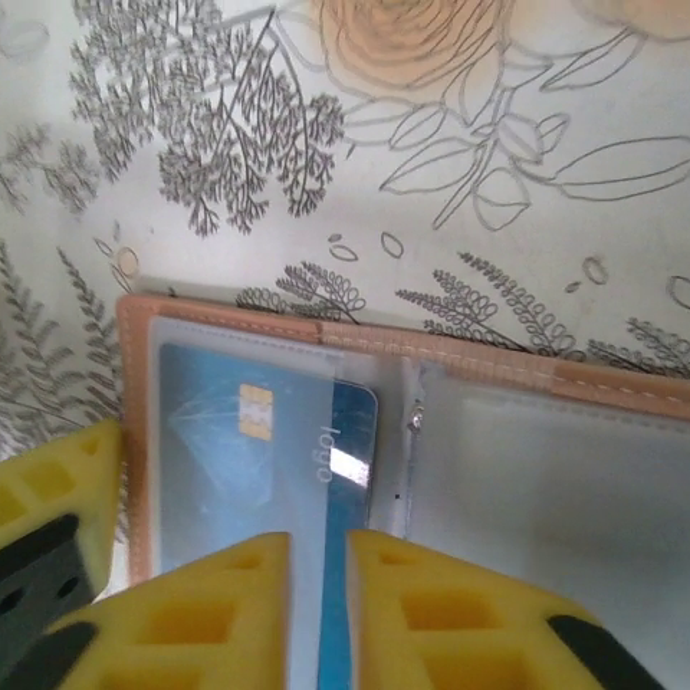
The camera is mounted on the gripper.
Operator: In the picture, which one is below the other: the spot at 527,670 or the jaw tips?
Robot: The spot at 527,670
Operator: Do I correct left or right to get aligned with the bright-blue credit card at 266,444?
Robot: Left
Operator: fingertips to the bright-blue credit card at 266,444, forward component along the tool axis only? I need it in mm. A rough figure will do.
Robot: Approx. 33 millimeters
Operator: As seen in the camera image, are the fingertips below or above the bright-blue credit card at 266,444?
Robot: Below
